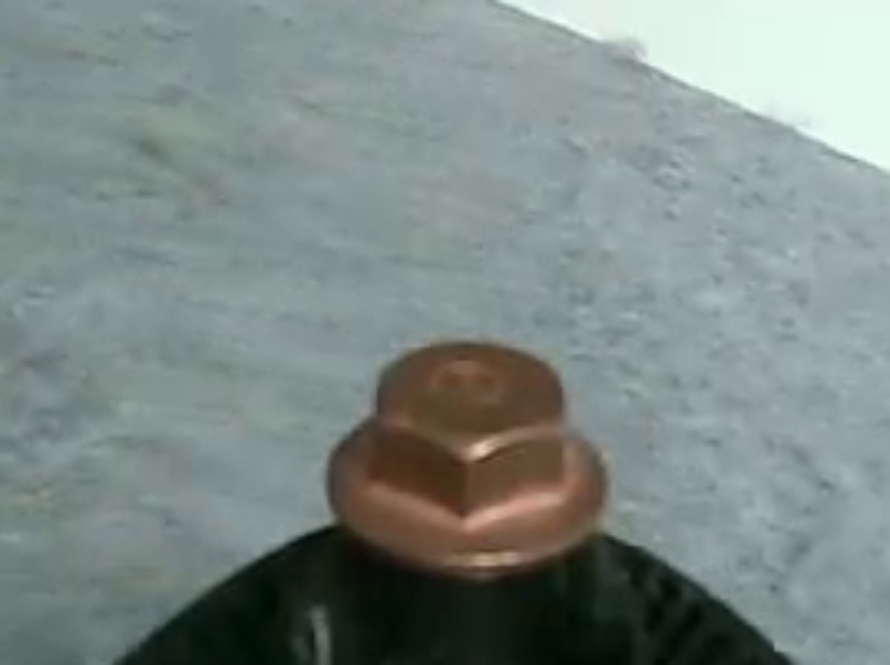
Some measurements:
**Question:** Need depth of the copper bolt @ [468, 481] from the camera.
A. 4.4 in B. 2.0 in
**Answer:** A

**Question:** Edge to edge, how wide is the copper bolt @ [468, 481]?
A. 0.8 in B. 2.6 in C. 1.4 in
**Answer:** A

